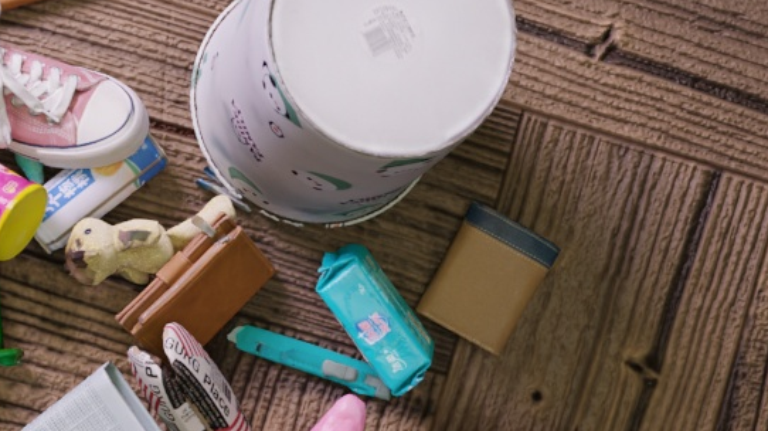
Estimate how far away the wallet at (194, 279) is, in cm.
111.9
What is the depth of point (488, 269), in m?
1.15
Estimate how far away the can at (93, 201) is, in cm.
113.9
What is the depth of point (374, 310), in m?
1.10
